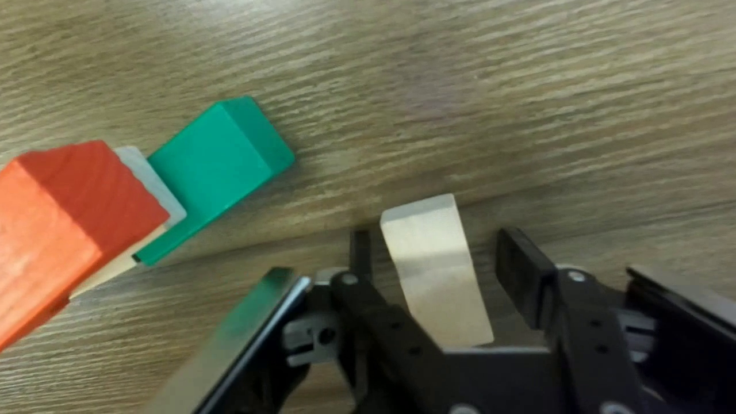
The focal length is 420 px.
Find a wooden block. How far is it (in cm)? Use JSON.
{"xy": [440, 269], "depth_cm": 15.9}
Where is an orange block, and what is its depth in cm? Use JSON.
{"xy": [87, 202], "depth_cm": 10.4}
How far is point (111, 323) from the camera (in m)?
0.198
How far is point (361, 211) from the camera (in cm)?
16.9
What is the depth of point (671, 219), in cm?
16.1
